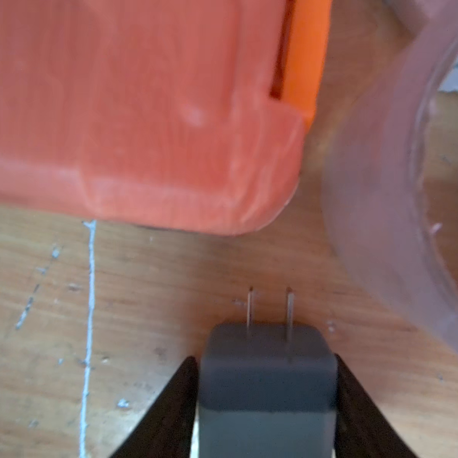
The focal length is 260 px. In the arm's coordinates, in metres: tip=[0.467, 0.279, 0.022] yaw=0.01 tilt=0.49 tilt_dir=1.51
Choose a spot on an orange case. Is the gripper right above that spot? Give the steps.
Orange case: pixel (94, 108)
Spot straight below the gripper: (265, 369)
Error right in the picture ~ -0.030 m
Error up in the picture ~ 0.066 m
Picture right, in the arm's axes = (cos(yaw), sin(yaw)) = (cos(0.01), sin(0.01)) = (1.000, 0.010)
Picture up, in the arm's axes = (-sin(yaw), cos(yaw)) = (-0.010, 1.000)
Move = error right * picture right + error up * picture up = -0.030 * (1.000, 0.010) + 0.066 * (-0.010, 1.000) = (-0.031, 0.066) m
New position = tip + move = (0.467, 0.279) + (-0.031, 0.066) = (0.436, 0.345) m
Length of the move = sqrt((-0.031)**2 + 0.066**2) = 0.073 m
Lined up (within 0.02 m)? 0.073 >= 0.02, so no
